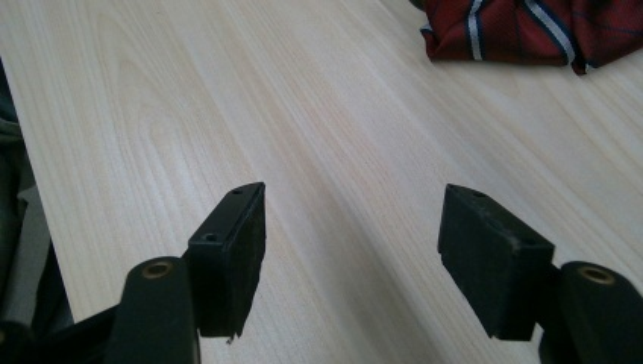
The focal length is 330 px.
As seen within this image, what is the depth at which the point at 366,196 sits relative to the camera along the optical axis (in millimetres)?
156

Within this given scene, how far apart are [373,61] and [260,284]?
12.8 cm

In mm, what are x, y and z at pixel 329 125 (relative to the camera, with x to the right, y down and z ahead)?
(5, -29, 169)

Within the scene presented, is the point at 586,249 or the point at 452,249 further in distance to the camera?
the point at 586,249

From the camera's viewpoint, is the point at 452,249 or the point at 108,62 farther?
the point at 108,62

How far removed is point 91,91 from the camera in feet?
0.636

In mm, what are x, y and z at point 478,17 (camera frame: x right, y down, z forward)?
(74, -77, 154)

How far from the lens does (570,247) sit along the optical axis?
140 millimetres

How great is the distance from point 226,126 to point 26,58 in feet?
0.489

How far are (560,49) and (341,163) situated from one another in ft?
0.383

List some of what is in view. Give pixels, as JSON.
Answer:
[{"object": "striped tie", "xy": [523, 26]}]

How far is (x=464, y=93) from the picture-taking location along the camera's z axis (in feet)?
0.544

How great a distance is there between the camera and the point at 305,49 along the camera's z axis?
184 mm

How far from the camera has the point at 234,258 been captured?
0.073m

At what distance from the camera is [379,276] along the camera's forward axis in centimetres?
14.5

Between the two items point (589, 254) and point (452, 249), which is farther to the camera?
point (589, 254)

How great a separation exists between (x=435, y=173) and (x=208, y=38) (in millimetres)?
150

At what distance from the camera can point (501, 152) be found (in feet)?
0.509
